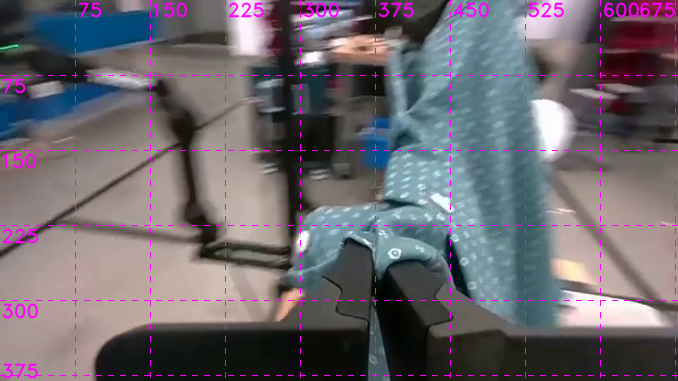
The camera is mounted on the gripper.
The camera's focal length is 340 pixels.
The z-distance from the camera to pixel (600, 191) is 9.2 ft.
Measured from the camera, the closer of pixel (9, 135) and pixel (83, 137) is pixel (9, 135).
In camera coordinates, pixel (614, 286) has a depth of 6.2 ft.
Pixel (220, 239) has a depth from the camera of 3.0 ft.
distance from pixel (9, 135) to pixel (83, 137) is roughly 2.1 ft
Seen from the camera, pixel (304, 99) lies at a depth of 8.3 ft.
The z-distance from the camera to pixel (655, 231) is 7.7 ft.
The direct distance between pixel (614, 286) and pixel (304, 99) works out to 7.4 ft.
